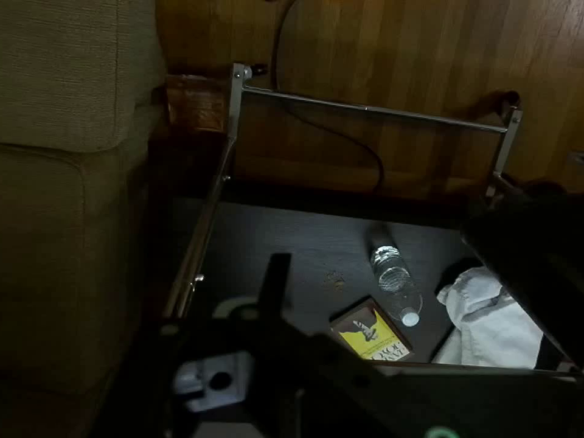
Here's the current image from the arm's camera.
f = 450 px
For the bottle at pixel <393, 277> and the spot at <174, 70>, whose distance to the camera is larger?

The spot at <174, 70>.

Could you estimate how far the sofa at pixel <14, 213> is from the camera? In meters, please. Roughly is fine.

Roughly 0.79 m from the viewpoint.

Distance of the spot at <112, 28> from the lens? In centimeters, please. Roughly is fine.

About 70 cm.

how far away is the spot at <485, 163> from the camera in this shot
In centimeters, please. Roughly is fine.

It's 125 cm away.

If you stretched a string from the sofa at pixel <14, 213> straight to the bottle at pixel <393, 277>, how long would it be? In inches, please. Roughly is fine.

That's roughly 26 in.

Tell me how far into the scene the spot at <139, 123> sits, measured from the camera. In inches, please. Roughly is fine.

The spot at <139, 123> sits about 39 in away.

